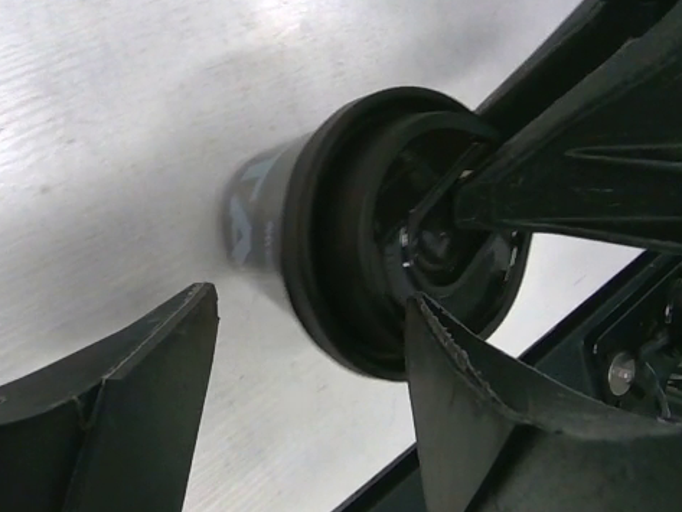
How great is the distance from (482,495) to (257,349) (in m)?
0.190

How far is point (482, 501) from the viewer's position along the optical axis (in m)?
0.073

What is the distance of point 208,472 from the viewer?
9.72 inches

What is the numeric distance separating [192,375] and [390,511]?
0.715 feet

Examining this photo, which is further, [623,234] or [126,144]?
[126,144]

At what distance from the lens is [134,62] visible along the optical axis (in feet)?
0.702

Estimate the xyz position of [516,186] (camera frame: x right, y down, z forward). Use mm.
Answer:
(49, -19, 159)

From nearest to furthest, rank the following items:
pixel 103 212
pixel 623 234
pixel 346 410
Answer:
pixel 623 234
pixel 103 212
pixel 346 410

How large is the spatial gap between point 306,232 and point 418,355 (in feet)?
0.150

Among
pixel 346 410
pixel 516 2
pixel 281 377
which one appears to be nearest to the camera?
pixel 281 377

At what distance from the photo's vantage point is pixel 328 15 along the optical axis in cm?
25.6

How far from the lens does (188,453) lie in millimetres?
123

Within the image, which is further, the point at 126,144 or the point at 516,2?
the point at 516,2

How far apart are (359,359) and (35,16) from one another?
0.542ft

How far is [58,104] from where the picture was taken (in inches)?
7.93

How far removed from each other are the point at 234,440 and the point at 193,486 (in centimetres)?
2.5

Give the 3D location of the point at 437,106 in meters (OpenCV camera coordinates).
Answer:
(0.029, -0.046, 0.172)

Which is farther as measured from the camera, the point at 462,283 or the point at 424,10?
the point at 424,10

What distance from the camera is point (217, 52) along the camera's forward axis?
0.231 m

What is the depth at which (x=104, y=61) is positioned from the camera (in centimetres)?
20.8

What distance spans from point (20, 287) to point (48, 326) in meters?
0.017

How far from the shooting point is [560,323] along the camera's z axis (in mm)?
364

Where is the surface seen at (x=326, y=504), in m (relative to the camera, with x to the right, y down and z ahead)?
(-0.007, 0.122, 0.282)
